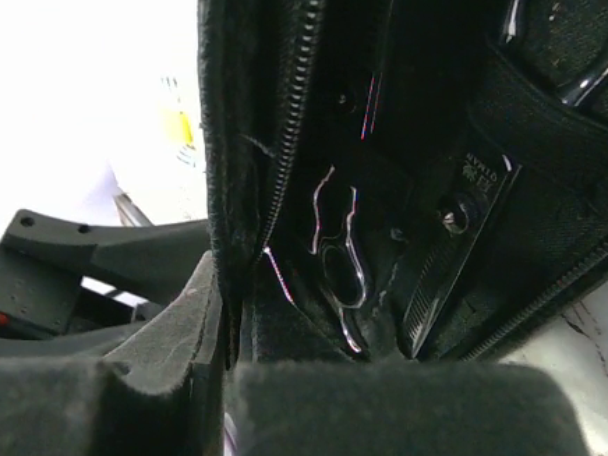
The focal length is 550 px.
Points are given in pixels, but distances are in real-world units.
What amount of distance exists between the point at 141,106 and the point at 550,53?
0.367m

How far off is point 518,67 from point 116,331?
20.5cm

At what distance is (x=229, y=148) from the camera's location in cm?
9.6

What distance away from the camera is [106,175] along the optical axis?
0.722m

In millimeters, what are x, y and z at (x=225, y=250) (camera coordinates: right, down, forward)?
(-15, 4, 106)

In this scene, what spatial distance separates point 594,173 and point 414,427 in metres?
0.079

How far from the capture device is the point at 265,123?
0.099 m

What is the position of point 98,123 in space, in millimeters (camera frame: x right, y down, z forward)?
(-267, -136, 686)

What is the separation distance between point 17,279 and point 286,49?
0.829 ft

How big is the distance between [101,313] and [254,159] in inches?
9.63

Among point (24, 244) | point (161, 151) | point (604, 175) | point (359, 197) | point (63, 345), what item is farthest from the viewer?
point (161, 151)

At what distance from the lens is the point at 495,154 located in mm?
112

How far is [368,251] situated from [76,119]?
631mm

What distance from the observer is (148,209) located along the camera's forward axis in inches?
21.40

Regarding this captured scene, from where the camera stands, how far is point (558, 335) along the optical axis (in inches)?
4.91

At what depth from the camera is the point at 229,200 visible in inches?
4.04

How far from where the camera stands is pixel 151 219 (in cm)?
54.6

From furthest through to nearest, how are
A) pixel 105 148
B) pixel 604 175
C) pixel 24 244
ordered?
pixel 105 148 > pixel 24 244 > pixel 604 175

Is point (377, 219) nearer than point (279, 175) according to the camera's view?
No

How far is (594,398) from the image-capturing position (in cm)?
12.2

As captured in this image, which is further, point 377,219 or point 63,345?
point 63,345

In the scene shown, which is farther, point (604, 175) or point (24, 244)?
point (24, 244)

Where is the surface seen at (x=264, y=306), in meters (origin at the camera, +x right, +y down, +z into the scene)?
(-0.007, 0.014, 0.102)
